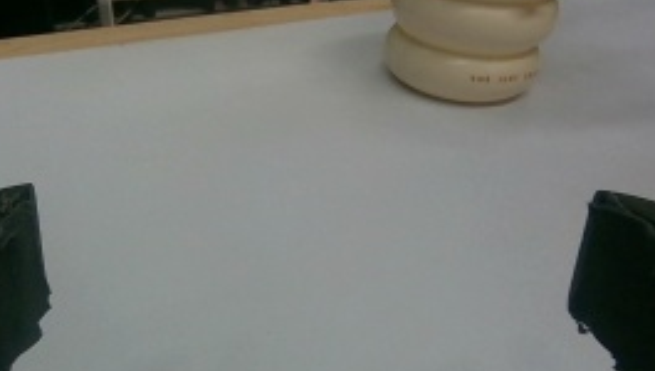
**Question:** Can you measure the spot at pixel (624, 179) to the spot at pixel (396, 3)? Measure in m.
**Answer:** Approx. 0.168 meters

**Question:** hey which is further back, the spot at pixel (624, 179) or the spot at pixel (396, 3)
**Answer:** The spot at pixel (396, 3)

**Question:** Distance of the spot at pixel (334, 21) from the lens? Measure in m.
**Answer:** Approx. 0.479 meters

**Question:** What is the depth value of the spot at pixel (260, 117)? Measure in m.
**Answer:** Approx. 0.323 meters

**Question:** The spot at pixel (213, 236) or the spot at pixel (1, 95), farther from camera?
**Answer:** The spot at pixel (1, 95)

